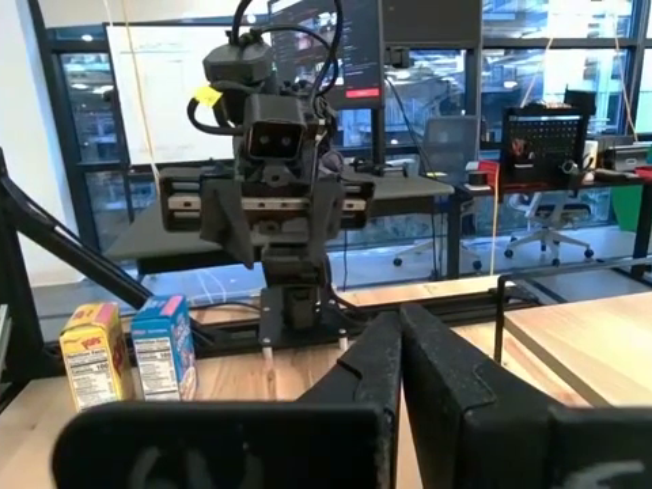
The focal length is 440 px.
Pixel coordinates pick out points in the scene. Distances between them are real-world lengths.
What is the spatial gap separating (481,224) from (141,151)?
2.488 metres

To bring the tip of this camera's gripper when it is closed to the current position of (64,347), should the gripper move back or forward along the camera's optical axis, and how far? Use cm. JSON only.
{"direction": "forward", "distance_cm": 34.7}

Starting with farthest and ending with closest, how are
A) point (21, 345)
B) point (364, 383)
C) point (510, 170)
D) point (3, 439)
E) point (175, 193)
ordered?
1. point (510, 170)
2. point (21, 345)
3. point (3, 439)
4. point (175, 193)
5. point (364, 383)

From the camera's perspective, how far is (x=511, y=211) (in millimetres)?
3298

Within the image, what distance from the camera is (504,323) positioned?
38.0 centimetres

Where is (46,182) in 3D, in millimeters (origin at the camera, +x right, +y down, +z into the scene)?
(-1842, -410, 3051)

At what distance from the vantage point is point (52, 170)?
3.042 metres

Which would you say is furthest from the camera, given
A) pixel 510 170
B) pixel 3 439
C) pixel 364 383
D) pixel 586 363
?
pixel 510 170

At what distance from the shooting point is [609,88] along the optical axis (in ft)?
11.766

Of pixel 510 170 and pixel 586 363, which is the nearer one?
pixel 586 363

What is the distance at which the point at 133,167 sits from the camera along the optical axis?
313.7 centimetres

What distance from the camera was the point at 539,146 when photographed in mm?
2213

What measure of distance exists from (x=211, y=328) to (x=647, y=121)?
4.462 meters

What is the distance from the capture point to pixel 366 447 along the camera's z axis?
0.035 m

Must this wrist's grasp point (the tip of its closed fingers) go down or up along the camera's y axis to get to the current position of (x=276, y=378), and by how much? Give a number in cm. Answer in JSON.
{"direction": "down", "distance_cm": 15.3}

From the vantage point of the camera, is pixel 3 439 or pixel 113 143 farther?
pixel 113 143

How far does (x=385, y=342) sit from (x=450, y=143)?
349.9 cm

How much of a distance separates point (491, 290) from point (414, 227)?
2.752 meters

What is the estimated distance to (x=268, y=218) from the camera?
0.405 metres

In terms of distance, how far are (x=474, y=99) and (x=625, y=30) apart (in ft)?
4.939

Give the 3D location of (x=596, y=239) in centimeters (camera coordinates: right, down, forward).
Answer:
(210.4, -3.7, 324.3)

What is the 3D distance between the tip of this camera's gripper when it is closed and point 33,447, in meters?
0.524

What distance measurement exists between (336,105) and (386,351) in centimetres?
110.2

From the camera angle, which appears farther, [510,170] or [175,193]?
[510,170]

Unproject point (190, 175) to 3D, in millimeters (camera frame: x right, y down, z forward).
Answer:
(-109, -56, 366)

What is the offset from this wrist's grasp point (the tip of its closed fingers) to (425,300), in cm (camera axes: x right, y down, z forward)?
(15.1, 7.7, 62.6)

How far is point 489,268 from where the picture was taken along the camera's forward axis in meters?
2.988
